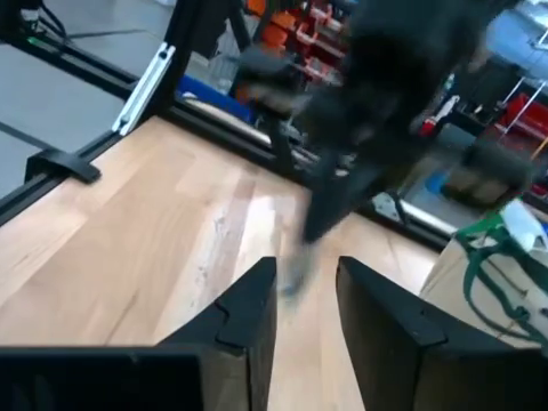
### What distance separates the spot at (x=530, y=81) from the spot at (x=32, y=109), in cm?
They're about 440.0 cm apart.

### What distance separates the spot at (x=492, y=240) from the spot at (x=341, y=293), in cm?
They're about 36.5 cm apart.

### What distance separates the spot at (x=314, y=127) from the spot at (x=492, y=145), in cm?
They're about 9.5 cm apart.

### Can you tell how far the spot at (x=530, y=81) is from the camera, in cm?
Roughly 380.4 cm from the viewpoint.

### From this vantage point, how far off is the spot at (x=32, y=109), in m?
Roughly 1.938 m.

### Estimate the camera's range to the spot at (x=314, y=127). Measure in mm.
About 216 mm.

